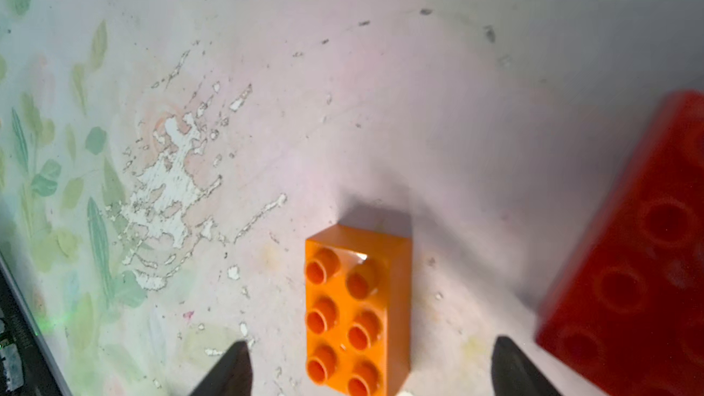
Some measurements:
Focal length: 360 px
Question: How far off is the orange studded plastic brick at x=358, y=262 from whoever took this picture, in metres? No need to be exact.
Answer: 0.12 m.

